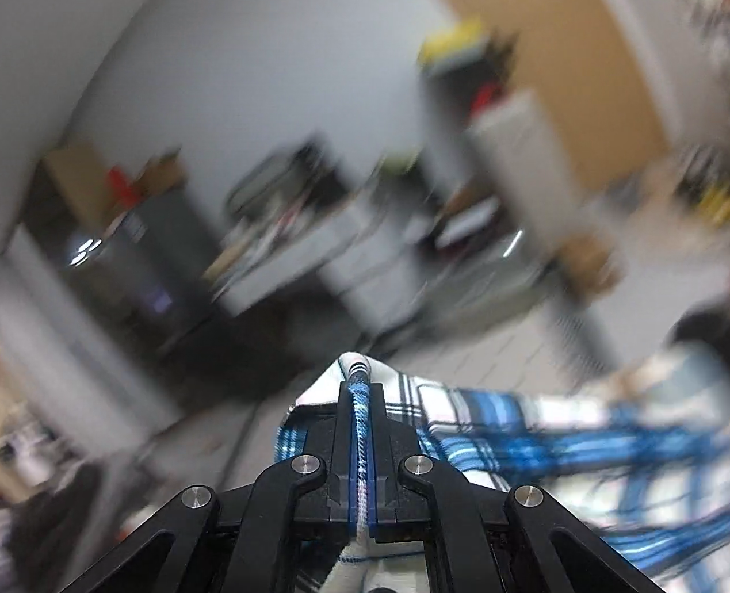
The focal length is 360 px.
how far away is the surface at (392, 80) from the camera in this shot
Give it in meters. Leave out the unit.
1.47
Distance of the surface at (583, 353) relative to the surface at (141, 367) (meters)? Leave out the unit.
2.74
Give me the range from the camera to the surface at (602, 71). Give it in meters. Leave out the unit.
1.18
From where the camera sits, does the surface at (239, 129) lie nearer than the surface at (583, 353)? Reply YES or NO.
NO
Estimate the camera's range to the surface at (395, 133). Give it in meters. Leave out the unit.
1.60
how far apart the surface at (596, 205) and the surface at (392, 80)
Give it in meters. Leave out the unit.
1.20
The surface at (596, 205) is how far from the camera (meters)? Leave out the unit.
1.52
